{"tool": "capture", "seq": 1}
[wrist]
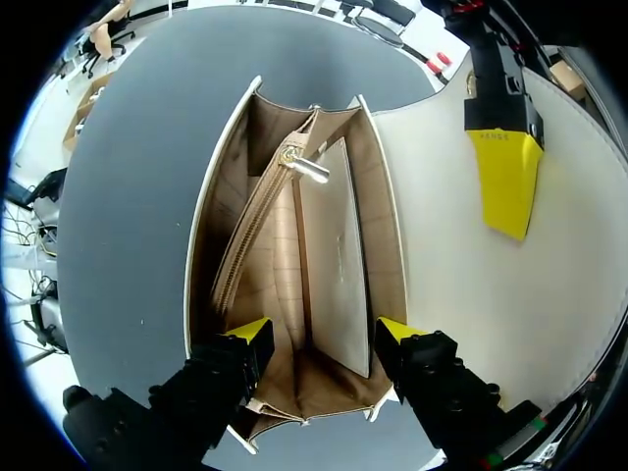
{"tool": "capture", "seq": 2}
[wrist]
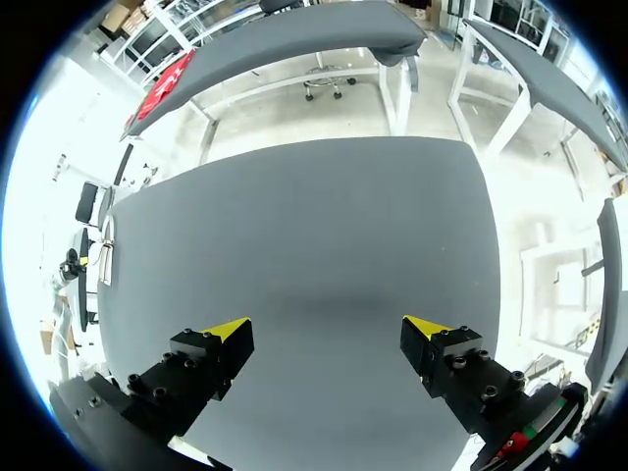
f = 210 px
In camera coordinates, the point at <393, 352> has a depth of 22.8 cm.
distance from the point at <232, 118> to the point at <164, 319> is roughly 174.6 cm
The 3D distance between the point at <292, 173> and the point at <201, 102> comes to 249.6 cm.
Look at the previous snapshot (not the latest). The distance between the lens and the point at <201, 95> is 16.6 cm.
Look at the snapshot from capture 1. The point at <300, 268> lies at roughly 17.0 cm from the camera.
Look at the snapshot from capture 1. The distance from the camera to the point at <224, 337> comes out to 7.3 cm.
